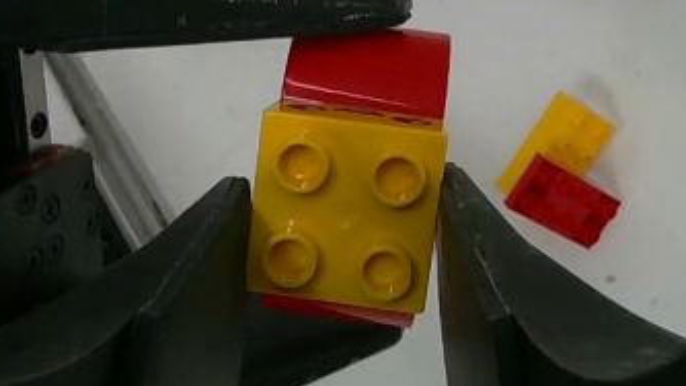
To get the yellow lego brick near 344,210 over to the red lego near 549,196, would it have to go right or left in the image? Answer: Right.
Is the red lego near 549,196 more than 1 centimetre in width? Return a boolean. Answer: True
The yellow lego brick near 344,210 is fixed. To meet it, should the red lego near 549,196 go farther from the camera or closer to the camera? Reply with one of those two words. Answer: Closer.
